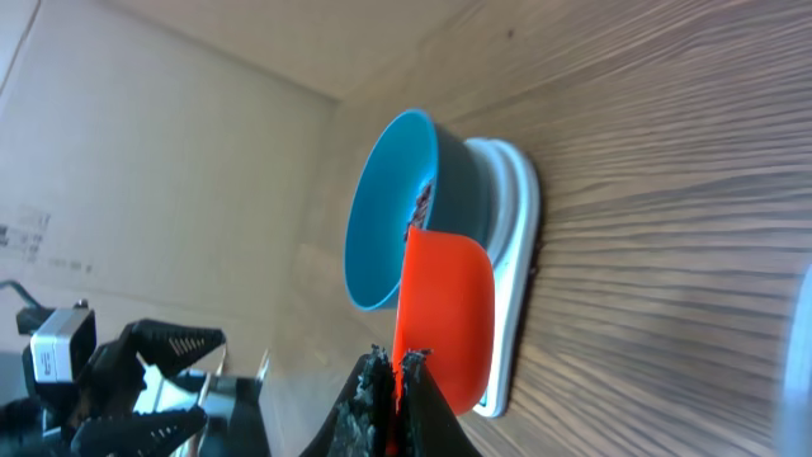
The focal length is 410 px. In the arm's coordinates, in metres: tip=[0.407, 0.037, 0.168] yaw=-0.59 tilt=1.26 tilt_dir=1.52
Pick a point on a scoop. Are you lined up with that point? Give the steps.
Scoop: at (443, 316)
Spot straight below the gripper: (760, 421)
Gap right in the image ≈ -0.008 m
Gap up in the image ≈ 0.020 m
Image right, in the arm's axes = (cos(yaw), sin(yaw)) = (cos(-0.59), sin(-0.59)) = (0.831, -0.556)
Image up, in the arm's axes = (-sin(yaw), cos(yaw)) = (0.556, 0.831)
Move = gap right · image right + gap up · image up = -0.008 · (0.831, -0.556) + 0.020 · (0.556, 0.831) = (0.004, 0.021) m
Goal = tip + move = (0.407, 0.037) + (0.004, 0.021) = (0.411, 0.058) m
Length of the move = √(0.004² + 0.021²) = 0.021 m
Lined up (within 0.02 m)? 0.021 ≥ 0.02, so no
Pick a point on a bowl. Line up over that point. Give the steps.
Bowl: at (379, 217)
Spot straight below the gripper: (760, 421)
Gap right in the image ≈ -0.232 m
Gap up in the image ≈ 0.202 m
Image right, in the arm's axes = (cos(yaw), sin(yaw)) = (cos(-0.59), sin(-0.59)) = (0.831, -0.556)
Image up, in the arm's axes = (-sin(yaw), cos(yaw)) = (0.556, 0.831)
Move = gap right · image right + gap up · image up = -0.232 · (0.831, -0.556) + 0.202 · (0.556, 0.831) = (-0.080, 0.297) m
Goal = tip + move = (0.407, 0.037) + (-0.080, 0.297) = (0.327, 0.334) m
Length of the move = √((-0.080)² + 0.297²) = 0.308 m
Lined up before moving (within 0.02 m)? 0.308 ≥ 0.02, so no
